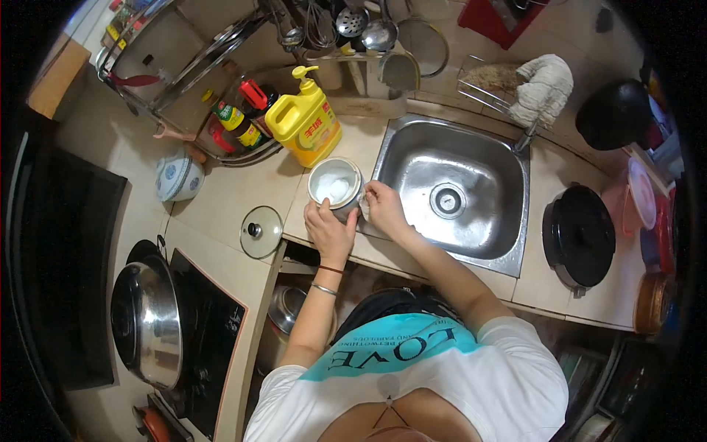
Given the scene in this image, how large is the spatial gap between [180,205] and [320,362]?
83.4cm

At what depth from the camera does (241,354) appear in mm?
537

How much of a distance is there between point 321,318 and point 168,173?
2.204ft

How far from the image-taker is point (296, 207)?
595 mm

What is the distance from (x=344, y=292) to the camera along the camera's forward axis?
144.6 centimetres

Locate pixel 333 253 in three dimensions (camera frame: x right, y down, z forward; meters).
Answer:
(-0.024, 0.047, 0.439)

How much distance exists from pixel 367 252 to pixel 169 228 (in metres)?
0.817

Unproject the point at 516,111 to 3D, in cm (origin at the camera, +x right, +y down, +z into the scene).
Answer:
(23.3, -16.1, 20.9)

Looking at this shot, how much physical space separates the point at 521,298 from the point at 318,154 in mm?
607

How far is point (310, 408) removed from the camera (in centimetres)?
19.2

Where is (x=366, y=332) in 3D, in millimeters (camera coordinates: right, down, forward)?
(35, 170, 343)

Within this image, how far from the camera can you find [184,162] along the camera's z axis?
579 millimetres

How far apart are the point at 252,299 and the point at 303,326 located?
236 millimetres

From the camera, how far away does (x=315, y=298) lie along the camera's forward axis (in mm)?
428

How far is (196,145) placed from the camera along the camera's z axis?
552 millimetres

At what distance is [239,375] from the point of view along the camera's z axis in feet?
1.721

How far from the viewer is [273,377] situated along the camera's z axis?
0.283m
